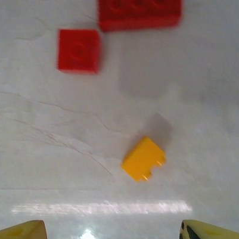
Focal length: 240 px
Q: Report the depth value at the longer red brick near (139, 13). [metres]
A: Roughly 0.18 m.
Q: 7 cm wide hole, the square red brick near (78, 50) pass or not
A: yep
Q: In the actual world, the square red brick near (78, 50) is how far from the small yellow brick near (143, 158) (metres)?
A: Close to 0.10 m.
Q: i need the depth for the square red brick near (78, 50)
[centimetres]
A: 18 cm.
